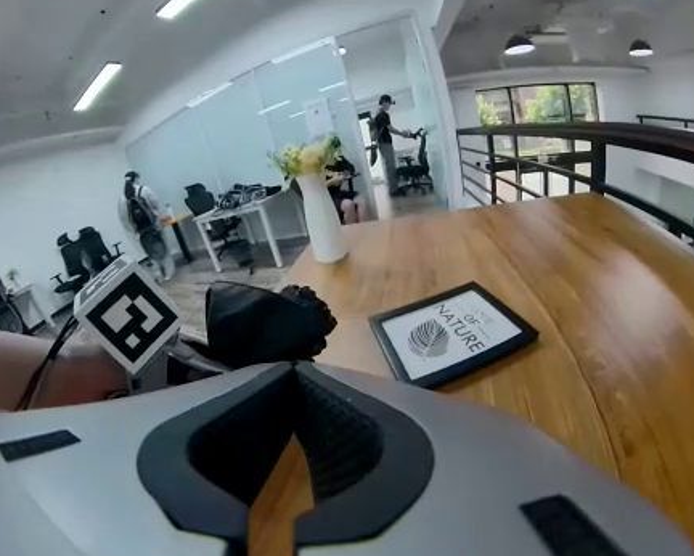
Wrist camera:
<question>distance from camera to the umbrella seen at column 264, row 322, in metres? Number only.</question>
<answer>0.241</answer>
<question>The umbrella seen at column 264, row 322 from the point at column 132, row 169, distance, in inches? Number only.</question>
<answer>213.7</answer>
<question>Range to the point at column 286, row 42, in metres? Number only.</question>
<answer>2.014</answer>
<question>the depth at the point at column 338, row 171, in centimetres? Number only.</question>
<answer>229.4</answer>
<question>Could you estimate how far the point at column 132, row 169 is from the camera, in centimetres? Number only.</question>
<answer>325.4</answer>
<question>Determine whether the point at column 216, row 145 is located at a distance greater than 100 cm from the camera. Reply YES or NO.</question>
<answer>YES.</answer>
